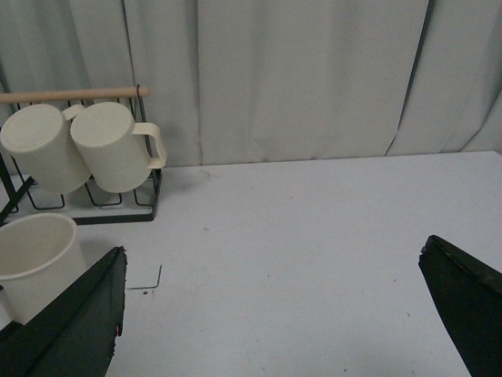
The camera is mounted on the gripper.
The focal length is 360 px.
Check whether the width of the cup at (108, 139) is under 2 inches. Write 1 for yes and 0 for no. 0
